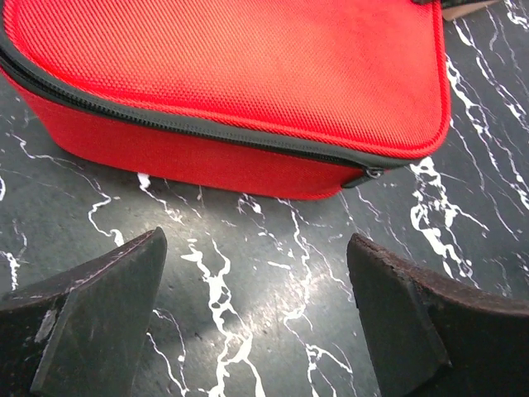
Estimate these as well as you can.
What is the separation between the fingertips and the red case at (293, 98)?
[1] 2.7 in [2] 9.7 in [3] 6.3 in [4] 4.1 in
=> [1]
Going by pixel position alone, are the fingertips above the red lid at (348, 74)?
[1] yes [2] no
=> [2]
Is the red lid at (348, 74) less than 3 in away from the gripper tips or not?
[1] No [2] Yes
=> [1]
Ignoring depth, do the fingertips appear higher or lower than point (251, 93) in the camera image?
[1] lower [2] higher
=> [1]
